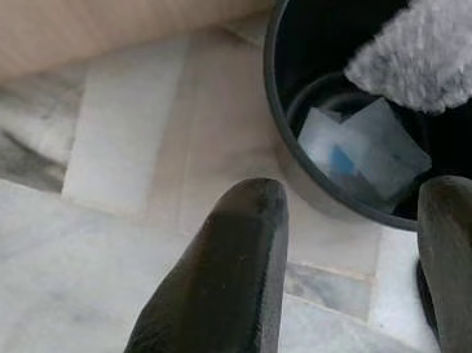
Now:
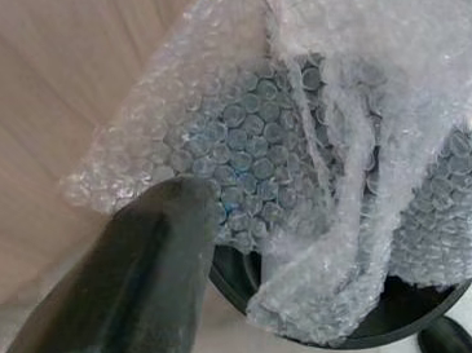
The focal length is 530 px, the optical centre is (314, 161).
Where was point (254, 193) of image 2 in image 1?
moved
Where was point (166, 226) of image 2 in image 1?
on the gripper
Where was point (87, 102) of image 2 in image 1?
out of view
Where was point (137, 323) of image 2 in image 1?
on the gripper
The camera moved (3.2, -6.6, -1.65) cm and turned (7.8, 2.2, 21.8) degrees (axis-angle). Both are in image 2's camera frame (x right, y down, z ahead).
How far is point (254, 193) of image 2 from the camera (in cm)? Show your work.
Match in image 1: it moved, so can't triangulate
Estimated depth ≈ 26.6 cm
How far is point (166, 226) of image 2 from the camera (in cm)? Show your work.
Match in image 1: it moves with the camera, so can't triangulate
Estimated depth ≈ 7.6 cm
